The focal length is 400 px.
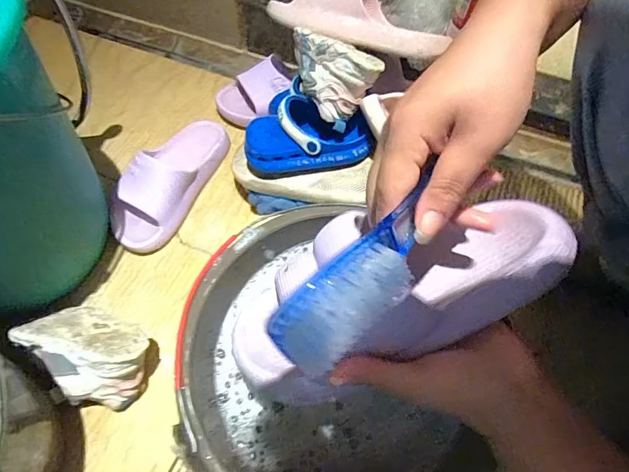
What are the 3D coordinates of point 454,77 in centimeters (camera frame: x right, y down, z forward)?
(7.4, -8.4, 21.4)

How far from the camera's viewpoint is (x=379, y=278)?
201 mm

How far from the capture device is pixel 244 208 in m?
0.609

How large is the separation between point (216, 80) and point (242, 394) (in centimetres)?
57.4

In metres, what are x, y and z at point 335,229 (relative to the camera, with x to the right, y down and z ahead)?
(0.016, -0.005, 0.314)

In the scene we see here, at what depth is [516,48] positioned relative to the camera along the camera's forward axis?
211 mm

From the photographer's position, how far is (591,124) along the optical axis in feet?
0.998

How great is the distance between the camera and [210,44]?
81.1 cm

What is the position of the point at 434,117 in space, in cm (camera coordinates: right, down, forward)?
(6.3, -6.2, 21.0)

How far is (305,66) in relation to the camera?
49.2 centimetres

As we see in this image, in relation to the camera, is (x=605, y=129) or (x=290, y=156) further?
(x=290, y=156)

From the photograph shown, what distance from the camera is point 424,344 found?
0.901 ft

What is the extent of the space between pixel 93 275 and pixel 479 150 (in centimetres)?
51.5

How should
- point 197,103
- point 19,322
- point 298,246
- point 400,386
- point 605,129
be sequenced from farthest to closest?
1. point 197,103
2. point 19,322
3. point 298,246
4. point 605,129
5. point 400,386

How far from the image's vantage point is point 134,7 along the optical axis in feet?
2.839

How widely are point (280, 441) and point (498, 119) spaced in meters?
0.312

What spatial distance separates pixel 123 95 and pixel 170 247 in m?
0.343

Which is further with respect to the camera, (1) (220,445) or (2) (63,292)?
(2) (63,292)

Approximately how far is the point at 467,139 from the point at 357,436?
0.278 metres

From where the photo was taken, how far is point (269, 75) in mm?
658

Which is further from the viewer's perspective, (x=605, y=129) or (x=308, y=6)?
(x=308, y=6)

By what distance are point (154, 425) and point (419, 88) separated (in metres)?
0.453

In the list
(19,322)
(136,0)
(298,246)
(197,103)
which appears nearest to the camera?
(298,246)
